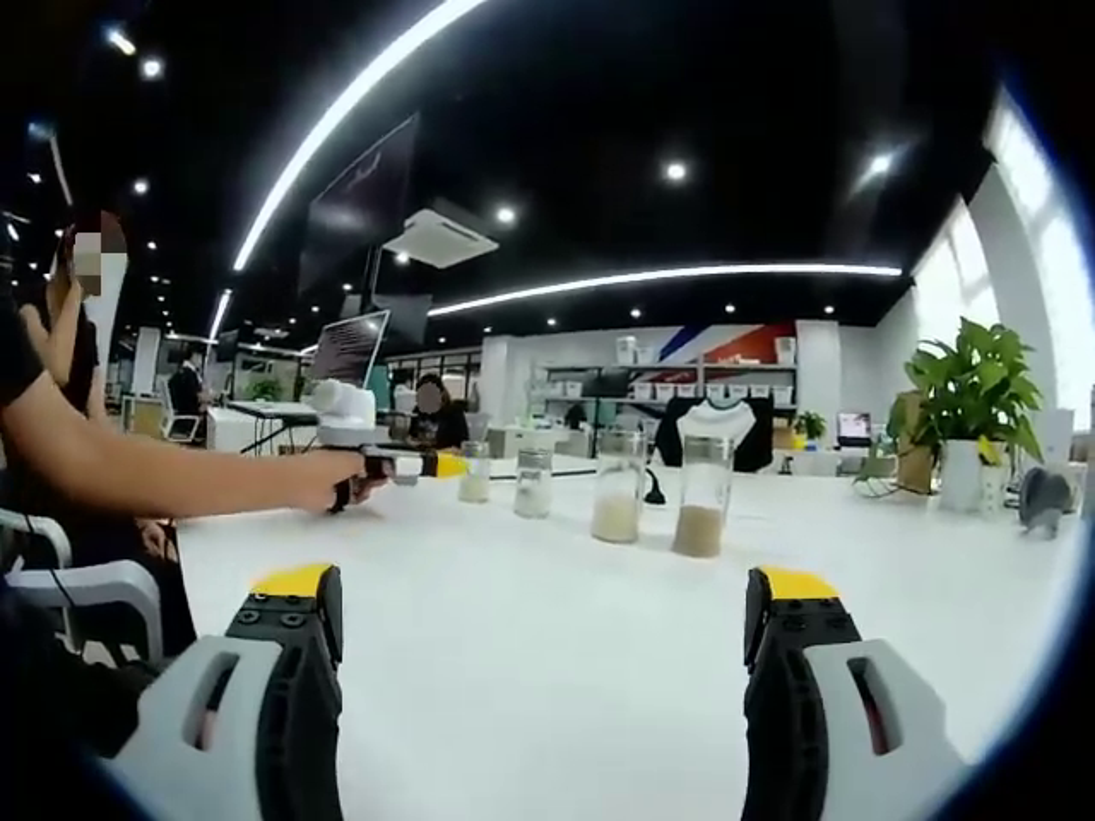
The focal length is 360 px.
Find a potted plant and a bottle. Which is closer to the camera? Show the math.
Potted plant: pixel (808, 423), depth ≈ 243.6 cm
Bottle: pixel (621, 452), depth ≈ 37.2 cm
Comparison: 37.2 < 243.6
Closer to the camera: bottle
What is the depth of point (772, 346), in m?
4.348
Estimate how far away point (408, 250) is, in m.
3.243
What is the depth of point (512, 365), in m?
6.059
